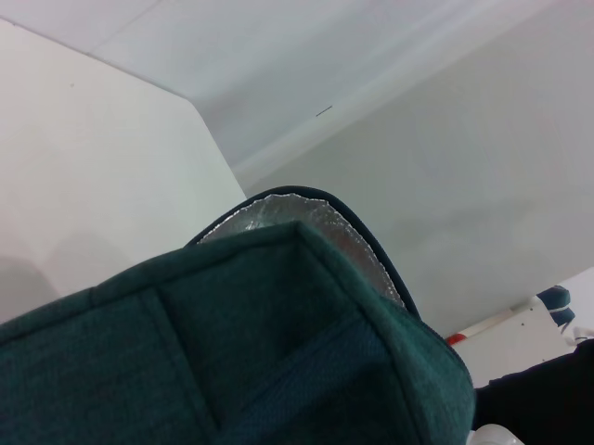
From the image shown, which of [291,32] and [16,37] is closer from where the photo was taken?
[16,37]

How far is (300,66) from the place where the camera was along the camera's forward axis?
801 millimetres

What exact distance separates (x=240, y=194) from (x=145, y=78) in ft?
0.703

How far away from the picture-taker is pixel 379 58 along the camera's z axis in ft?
3.075

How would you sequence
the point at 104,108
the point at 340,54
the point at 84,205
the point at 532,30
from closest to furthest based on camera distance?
the point at 84,205 < the point at 104,108 < the point at 340,54 < the point at 532,30

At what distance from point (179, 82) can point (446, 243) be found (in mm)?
802

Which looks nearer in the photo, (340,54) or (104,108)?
(104,108)

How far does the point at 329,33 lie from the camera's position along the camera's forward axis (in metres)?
0.741

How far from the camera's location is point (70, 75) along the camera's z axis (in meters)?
0.492

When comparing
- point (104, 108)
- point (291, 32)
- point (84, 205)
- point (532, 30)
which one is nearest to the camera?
point (84, 205)

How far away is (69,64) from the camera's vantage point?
1.642ft

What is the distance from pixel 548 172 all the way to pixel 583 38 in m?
0.283

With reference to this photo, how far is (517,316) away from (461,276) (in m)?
0.148

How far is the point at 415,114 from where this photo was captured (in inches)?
48.20

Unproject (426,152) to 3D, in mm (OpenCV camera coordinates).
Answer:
(297, -159, 1242)

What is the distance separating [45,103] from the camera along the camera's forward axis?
1.401ft

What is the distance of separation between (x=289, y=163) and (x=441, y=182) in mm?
340

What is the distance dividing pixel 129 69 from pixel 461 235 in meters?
0.896

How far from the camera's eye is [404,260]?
129.8 centimetres

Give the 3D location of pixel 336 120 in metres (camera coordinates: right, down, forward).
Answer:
(0.094, -0.213, 1.158)

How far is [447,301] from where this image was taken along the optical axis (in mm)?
1315

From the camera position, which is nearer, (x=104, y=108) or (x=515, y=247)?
(x=104, y=108)

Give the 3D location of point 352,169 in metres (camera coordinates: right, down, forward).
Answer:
(0.137, -0.124, 1.255)
